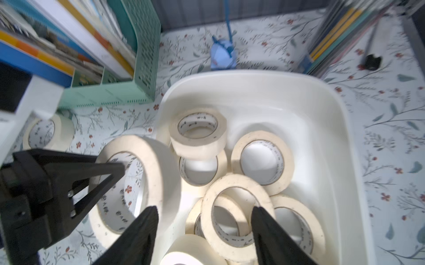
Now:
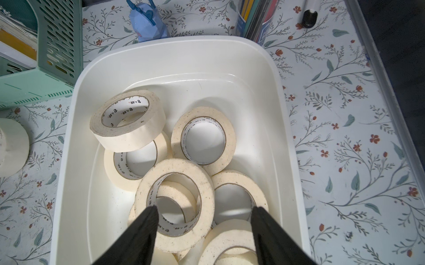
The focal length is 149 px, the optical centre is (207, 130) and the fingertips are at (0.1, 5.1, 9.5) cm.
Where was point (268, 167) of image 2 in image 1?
[324, 199]
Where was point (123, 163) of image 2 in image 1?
[183, 168]
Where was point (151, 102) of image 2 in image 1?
[219, 121]
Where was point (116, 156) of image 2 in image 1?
[181, 162]
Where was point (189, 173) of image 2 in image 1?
[253, 191]
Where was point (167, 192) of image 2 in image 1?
[224, 204]
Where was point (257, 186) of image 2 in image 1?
[314, 216]
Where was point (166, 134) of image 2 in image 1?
[226, 150]
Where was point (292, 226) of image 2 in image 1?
out of view
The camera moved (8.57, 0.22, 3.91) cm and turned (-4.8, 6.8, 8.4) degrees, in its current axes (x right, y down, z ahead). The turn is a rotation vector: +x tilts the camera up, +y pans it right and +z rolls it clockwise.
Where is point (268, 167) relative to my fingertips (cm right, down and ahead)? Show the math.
Match in image 1: (324, 199)
Lens distortion: small
Without the rotation = (324, 199) rotated by (4.8, -6.8, -8.4) degrees = (302, 165)
Disparity in x = 302 - 268 = 34 px
Pixels from centre = 302 - 207 = 95 px
Depth = (focal length * move right - pixels from centre * move ahead) / disparity = (149 * 8.57 - 95 * 3.91) / 34 = (1276.93 - 371.45) / 34 = 905.48 / 34 = 26.6 cm
Right of the camera: about 11.0 cm
Down from the camera: about 6.2 cm
From the fingertips = (right, down, depth) - fingertips = (11.0, 6.2, 26.6) - (0.1, 5.1, 9.5) = (10.9, 1.1, 17.1) cm
If I closed now, would that point be between the fingertips? no
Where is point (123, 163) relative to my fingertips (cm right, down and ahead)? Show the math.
Match in image 1: (183, 168)
Lens distortion: small
Without the rotation = (183, 168) rotated by (4.8, -6.8, -8.4) degrees = (170, 160)
Disparity in x = 170 - 123 = 47 px
Pixels from centre = 170 - 207 = -37 px
Depth = (focal length * move right - pixels from centre * move ahead) / disparity = (149 * 8.57 - (-37) * 3.91) / 47 = (1276.93 - (-144.67)) / 47 = 1421.6 / 47 = 30.2 cm
Right of the camera: about -16.9 cm
Down from the camera: about 6.2 cm
From the fingertips = (right, down, depth) - fingertips = (-16.9, 6.2, 30.2) - (0.1, 5.1, 9.5) = (-17.0, 1.1, 20.7) cm
If I closed now, would that point be between the fingertips? no
